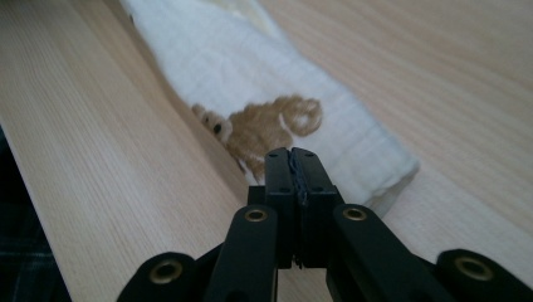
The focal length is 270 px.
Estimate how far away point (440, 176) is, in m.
0.14
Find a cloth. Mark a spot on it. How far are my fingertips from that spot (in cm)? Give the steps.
Where the fingertips would meet: at (287, 166), depth ≈ 11.2 cm
Cloth: at (234, 66), depth ≈ 15.5 cm
Ahead = object depth - fingertip depth = 15.5 - 11.2 = 4.3 cm
Right of the fingertips ≈ -2.7 cm
Down from the fingertips ≈ -5.4 cm
Straight-line distance = sqrt(ahead^2 + right^2 + down^2) = sqrt(4.3^2 + (-2.7)^2 + (-5.4)^2) = 7.4 cm
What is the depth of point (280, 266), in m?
0.07
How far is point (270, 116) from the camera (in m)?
0.12
